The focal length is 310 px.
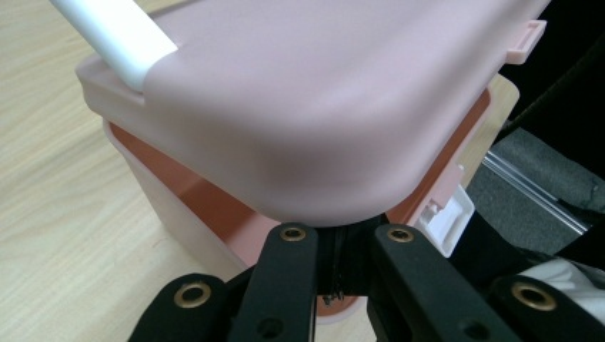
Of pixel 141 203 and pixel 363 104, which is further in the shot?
pixel 141 203

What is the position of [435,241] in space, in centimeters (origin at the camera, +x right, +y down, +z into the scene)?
(7.4, 3.9, 17.1)

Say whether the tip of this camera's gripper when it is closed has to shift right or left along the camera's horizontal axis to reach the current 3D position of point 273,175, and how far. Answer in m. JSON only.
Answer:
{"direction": "left", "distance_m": 0.017}

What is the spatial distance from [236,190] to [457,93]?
0.08 meters

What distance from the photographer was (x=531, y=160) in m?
1.28

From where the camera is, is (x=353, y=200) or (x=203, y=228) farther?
(x=203, y=228)

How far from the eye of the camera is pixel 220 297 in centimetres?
5.9

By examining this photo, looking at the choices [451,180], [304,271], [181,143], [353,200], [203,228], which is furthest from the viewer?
[451,180]

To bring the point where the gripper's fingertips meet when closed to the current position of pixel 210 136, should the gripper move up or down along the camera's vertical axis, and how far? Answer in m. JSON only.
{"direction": "up", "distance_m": 0.017}

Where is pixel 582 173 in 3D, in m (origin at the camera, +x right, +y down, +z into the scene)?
(1.173, 0.008, 1.286)

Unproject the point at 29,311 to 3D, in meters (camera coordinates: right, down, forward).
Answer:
(-0.185, 0.095, 0.209)

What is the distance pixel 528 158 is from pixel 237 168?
5.011 feet

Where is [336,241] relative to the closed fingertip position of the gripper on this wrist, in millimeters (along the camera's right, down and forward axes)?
(0, 12, -28)

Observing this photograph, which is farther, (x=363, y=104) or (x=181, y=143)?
(x=181, y=143)

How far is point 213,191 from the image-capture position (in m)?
0.28

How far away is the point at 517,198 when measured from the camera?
118.8 centimetres

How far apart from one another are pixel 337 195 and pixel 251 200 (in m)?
0.03

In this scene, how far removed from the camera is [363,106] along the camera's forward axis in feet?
0.25

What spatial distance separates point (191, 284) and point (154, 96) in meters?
0.06

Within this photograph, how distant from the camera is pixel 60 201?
249 mm

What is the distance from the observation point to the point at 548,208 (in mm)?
1178

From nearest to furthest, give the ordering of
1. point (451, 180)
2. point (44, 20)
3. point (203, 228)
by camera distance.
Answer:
point (203, 228) → point (451, 180) → point (44, 20)

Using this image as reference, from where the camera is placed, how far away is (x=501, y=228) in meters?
1.11

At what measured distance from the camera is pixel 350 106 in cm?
7.6

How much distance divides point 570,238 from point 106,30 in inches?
58.87

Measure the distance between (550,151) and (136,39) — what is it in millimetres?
1658

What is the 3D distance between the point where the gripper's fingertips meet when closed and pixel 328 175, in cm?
3.6
